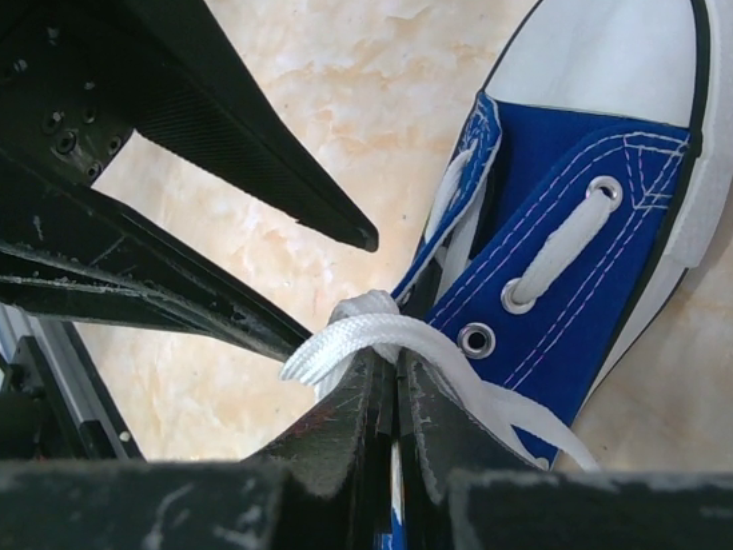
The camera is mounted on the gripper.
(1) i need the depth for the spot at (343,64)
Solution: It's roughly 0.296 metres from the lens.
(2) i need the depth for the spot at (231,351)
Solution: It's roughly 0.332 metres from the lens.
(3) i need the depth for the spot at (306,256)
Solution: It's roughly 0.296 metres from the lens.
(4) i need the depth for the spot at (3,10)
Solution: It's roughly 0.120 metres from the lens.
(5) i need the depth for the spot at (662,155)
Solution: It's roughly 0.139 metres from the lens.
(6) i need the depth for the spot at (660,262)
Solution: It's roughly 0.148 metres from the lens.
